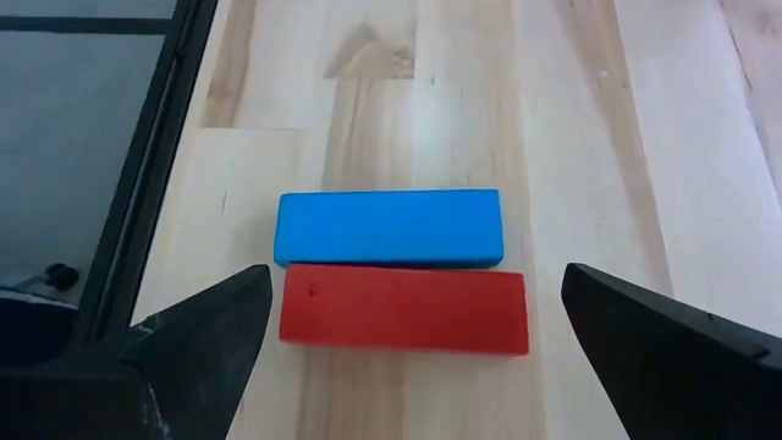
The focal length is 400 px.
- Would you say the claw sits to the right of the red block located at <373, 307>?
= Yes.
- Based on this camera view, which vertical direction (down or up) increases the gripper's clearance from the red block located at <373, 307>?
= up
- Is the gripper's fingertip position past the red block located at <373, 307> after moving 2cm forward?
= Yes.
